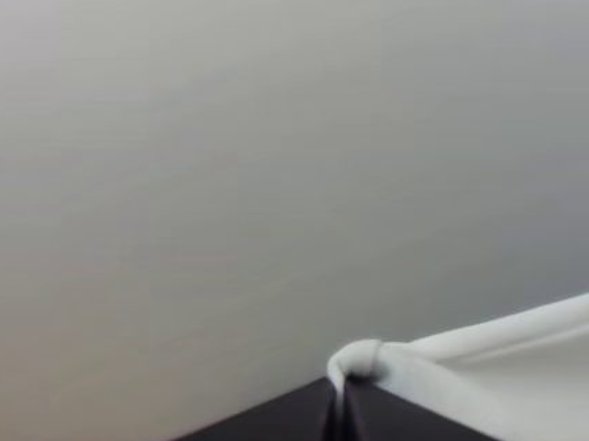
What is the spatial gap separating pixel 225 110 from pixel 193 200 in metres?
0.064

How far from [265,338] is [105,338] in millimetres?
128

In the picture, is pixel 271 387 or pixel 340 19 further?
pixel 271 387

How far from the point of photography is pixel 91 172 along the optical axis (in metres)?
0.321

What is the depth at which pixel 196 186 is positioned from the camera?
0.320 m

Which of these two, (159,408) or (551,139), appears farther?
(159,408)

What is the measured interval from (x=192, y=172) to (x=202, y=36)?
0.094m

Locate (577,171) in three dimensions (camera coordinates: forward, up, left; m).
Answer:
(0.306, 0.041, -0.207)

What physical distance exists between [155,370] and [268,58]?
24.3 centimetres

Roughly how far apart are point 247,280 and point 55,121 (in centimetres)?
18.5

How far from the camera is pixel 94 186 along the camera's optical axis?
32.2 centimetres

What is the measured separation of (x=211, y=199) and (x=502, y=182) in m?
0.202

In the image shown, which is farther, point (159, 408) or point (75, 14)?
point (159, 408)

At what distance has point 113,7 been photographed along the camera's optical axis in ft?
0.978

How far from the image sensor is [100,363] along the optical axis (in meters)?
0.348

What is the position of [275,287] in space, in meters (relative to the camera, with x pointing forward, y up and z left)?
(0.330, -0.046, 0.014)

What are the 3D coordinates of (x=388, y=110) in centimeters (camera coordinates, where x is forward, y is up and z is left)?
(30.6, 7.3, -6.1)

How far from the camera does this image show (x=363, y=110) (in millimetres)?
307

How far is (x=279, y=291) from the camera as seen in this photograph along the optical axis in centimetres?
33.0

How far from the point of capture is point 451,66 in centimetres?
29.8

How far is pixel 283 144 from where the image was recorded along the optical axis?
31.3 cm
